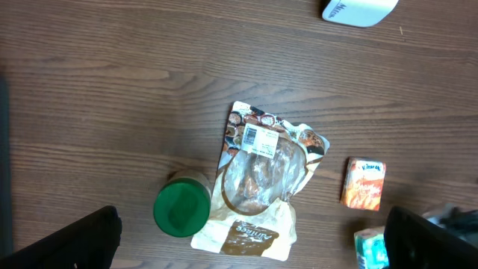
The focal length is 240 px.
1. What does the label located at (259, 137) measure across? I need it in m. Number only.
0.048
